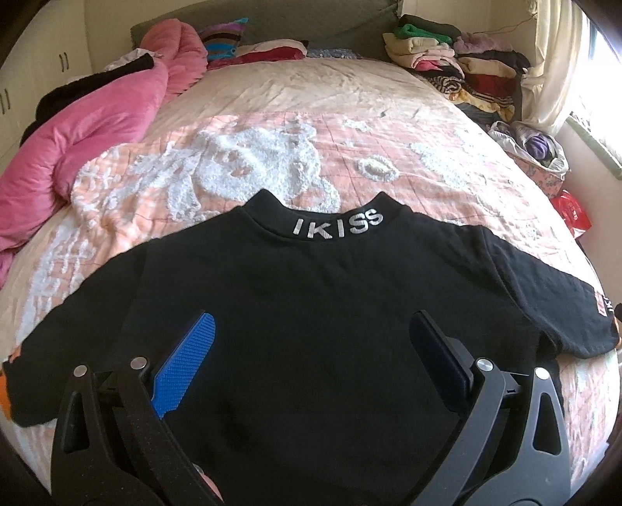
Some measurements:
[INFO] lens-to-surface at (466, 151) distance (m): 0.390
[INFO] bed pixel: (350, 101)
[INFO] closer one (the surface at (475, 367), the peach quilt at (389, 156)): surface at (475, 367)
